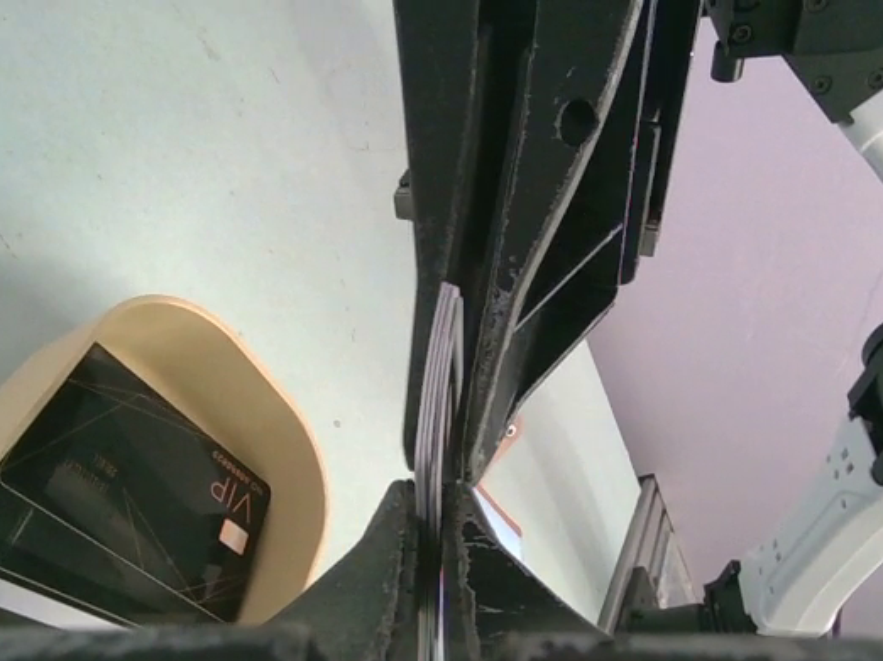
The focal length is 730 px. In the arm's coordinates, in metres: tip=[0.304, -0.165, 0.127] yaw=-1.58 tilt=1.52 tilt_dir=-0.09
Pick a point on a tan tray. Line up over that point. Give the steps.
Tan tray: pixel (175, 345)
Where the gripper would land: (108, 592)
Offset right in the image ~ -0.006 m, after correcting for the viewing angle (in raw pixels, the point is right of the landing spot)
Offset up in the image ~ 0.077 m
Image right, in the arm's axes = (cos(yaw), sin(yaw)) = (cos(-1.58), sin(-1.58)) = (-0.009, -1.000)
Image up, in the arm's axes = (-sin(yaw), cos(yaw)) = (1.000, -0.009)
Move = offset right * image right + offset up * image up = -0.006 * (-0.009, -1.000) + 0.077 * (1.000, -0.009) = (0.077, 0.005) m
New position = tip + move = (0.304, -0.165) + (0.077, 0.005) = (0.381, -0.160) m
Distance to move = sqrt(0.077**2 + 0.005**2) = 0.077 m
Lined up to begin with (within 0.02 m)? 0.077 >= 0.02, so no
